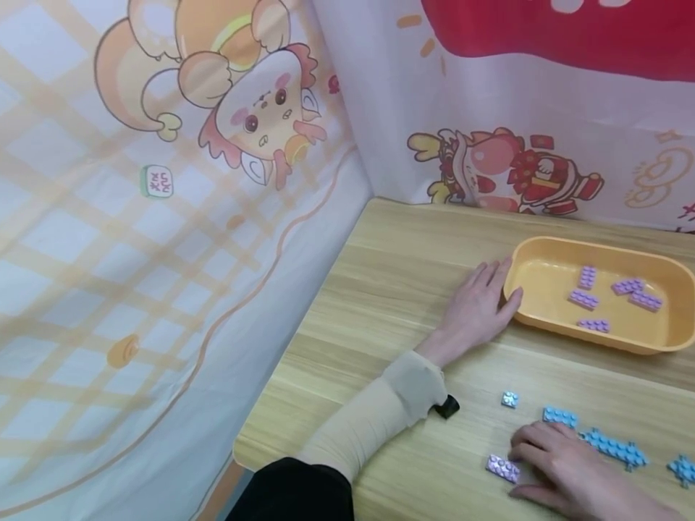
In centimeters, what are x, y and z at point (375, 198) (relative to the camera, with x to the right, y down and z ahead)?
(6.7, -16.0, 80.6)

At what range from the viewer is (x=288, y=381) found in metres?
0.590

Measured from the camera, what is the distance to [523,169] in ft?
1.925

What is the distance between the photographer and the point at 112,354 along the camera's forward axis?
1.493ft

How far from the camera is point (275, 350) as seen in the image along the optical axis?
0.730 metres

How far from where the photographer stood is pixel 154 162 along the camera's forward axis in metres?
0.414

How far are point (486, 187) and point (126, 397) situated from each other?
0.666 m

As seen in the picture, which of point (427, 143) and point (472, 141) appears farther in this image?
point (427, 143)

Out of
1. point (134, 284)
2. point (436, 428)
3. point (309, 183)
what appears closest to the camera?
point (134, 284)

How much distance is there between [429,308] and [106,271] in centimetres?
44.8

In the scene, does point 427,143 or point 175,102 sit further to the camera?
point 427,143

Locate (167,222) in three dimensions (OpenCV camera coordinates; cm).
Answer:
(-21.2, -5.1, 44.0)

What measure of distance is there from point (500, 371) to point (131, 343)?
0.502 metres

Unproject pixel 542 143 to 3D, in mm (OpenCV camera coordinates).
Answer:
(314, -210, 531)

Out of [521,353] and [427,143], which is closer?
[521,353]

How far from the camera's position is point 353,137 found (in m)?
0.672

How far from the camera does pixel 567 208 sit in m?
0.618

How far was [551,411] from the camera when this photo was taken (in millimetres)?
447

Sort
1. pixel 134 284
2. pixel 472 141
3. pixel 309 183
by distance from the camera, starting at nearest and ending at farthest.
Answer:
1. pixel 134 284
2. pixel 472 141
3. pixel 309 183

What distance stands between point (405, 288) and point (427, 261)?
0.239 ft

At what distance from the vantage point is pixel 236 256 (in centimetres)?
55.4

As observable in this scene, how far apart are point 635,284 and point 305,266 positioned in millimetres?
574

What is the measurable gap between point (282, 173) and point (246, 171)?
0.066 metres
